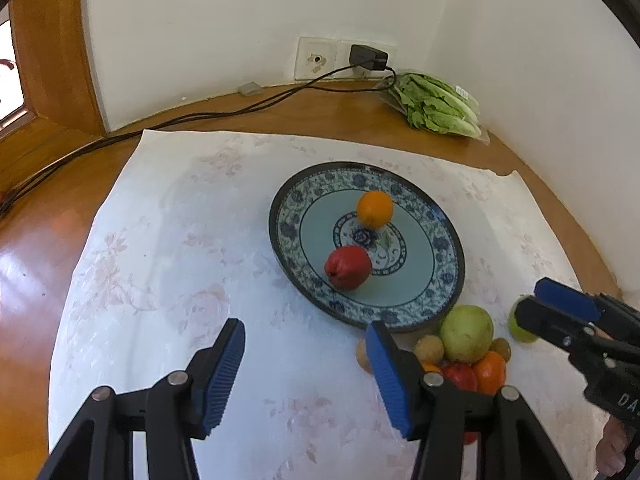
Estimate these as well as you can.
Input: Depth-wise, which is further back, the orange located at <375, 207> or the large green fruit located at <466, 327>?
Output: The orange.
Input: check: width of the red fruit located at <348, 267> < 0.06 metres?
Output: Yes.
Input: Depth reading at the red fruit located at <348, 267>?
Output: ~0.177 metres.
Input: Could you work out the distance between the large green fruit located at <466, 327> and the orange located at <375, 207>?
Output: ~0.118 metres.
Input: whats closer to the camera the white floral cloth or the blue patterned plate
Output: The white floral cloth.
